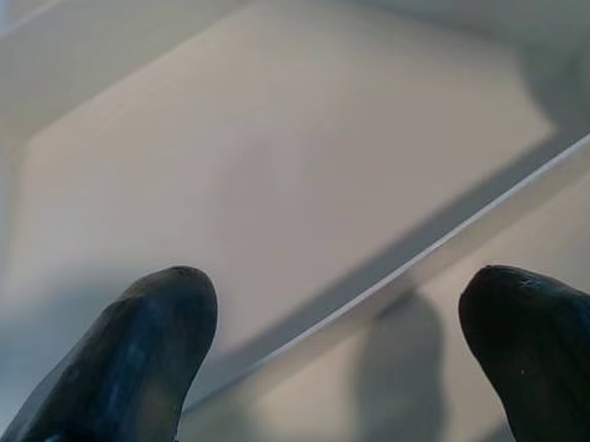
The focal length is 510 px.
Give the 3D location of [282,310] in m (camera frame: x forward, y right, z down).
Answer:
(0.133, -0.003, 0.023)

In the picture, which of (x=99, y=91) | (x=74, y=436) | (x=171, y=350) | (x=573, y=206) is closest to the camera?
(x=74, y=436)

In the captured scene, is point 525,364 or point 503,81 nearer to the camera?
point 525,364

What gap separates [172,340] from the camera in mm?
79

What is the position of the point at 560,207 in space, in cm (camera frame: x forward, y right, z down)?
(12.6, 6.6, -0.3)

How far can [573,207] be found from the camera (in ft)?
0.411

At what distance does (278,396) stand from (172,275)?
0.045 metres

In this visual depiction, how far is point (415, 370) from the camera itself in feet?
0.377

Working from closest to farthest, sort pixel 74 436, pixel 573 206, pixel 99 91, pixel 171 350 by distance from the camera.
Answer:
pixel 74 436, pixel 171 350, pixel 573 206, pixel 99 91

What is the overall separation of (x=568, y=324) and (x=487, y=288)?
0.021 metres

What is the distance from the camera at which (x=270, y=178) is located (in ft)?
0.518

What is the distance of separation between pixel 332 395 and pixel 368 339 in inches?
0.61

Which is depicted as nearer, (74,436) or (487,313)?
(74,436)

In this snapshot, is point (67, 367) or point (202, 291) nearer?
point (67, 367)

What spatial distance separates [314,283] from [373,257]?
17 mm

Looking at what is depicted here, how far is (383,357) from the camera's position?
0.117 metres

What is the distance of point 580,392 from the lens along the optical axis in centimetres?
6.6

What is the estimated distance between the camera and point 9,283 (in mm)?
163

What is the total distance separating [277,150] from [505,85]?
2.80 inches

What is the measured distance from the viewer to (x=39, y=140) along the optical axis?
0.633 feet

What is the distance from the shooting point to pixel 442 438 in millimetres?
109

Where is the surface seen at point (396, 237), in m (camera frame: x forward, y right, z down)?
(0.135, 0.027, 0.004)

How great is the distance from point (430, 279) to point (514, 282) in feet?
0.122
